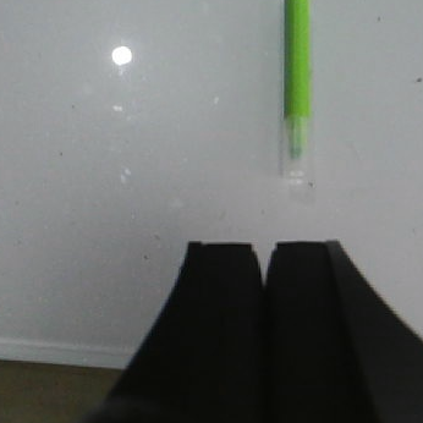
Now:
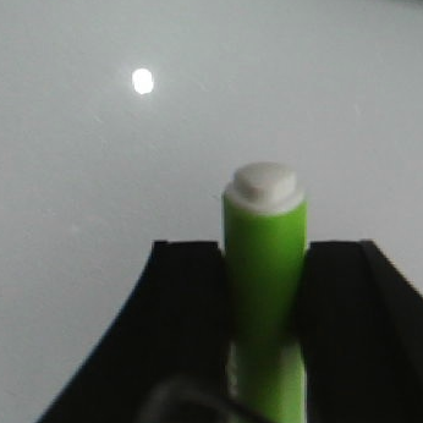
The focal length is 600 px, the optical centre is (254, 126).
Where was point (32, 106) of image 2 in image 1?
out of view
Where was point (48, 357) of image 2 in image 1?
[63, 36]
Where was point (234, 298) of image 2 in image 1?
on the gripper
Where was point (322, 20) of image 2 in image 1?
out of view
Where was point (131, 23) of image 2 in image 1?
out of view
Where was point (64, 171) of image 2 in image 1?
out of view
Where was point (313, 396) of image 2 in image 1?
on the gripper
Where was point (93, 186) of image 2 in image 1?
out of view
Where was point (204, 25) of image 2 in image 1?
out of view
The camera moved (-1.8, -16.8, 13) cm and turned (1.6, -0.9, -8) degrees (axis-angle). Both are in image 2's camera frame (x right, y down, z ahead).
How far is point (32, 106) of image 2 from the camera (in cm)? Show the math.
Match in image 1: out of view, so can't triangulate
Depth: about 32.5 cm
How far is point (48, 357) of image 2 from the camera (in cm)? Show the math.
Match in image 1: (63, 36)
Lens distortion: small
With the camera's turn undone = (63, 36) rotated by (-1.6, 0.9, 8) degrees = (87, 29)
Shift in y = 29 - 357 = -328 px
Pixels from centre = 29 - 126 = -97 px
Depth = (focal length * move down - pixels from centre * move ahead) / shift = (600 * (-16.8) - (-97) * 13) / (-328) = (-10080 - (-1261)) / (-328) = -8819 / (-328) = 26.9 cm
